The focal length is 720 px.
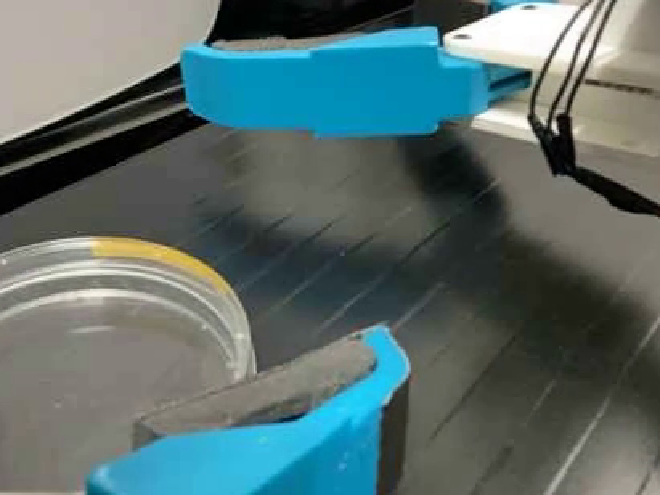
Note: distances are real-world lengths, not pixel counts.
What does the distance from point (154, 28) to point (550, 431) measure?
269 mm

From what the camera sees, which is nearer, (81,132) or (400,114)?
(400,114)

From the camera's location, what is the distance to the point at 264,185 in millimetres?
308

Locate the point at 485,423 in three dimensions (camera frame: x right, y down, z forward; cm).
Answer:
(4.4, 5.0, 20.9)

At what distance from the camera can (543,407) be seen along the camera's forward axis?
21.5 centimetres

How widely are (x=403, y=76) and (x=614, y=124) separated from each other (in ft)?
0.237

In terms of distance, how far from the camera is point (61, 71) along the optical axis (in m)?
0.321

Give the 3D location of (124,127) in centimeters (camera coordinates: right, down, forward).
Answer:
(-10.3, -6.0, 35.8)

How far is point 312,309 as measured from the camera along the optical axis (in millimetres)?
244

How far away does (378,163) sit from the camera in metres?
0.332

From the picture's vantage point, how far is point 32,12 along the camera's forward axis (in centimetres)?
29.9

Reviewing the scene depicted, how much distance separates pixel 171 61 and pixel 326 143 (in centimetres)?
10.2

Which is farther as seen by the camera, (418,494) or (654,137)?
(654,137)

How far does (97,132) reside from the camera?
34.8 cm

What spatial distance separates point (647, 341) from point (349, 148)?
156 mm

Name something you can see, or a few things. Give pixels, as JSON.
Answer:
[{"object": "clear petri dish", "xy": [53, 381]}]

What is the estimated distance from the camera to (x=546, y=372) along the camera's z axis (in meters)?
0.228
